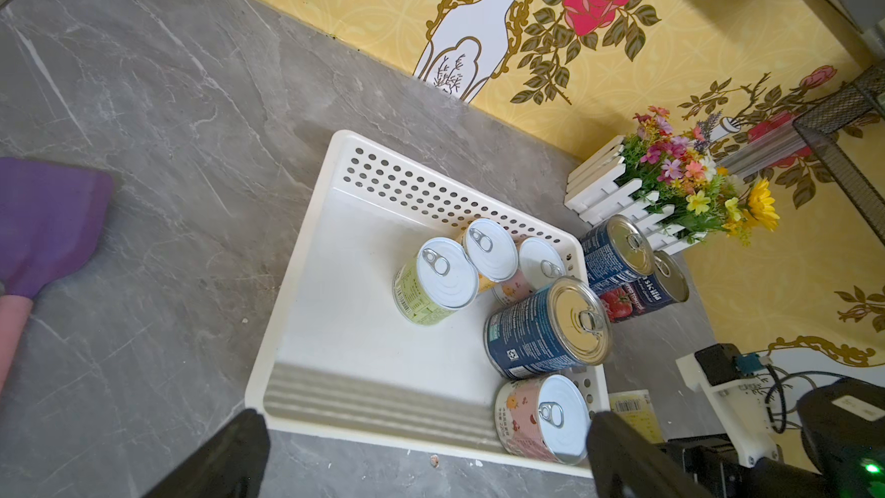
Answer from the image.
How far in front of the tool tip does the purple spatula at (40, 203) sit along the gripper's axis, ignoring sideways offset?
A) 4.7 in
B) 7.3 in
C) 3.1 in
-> B)
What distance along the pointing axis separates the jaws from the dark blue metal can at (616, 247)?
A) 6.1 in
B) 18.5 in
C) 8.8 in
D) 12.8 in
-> D)
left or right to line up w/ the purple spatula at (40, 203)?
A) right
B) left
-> B)
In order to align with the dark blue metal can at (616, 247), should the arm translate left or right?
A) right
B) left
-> A)
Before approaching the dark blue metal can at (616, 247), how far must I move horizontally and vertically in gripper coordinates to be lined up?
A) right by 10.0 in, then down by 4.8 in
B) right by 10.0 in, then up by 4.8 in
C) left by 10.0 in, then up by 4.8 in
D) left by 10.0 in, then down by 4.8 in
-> A)
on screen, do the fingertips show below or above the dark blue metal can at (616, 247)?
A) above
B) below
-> B)
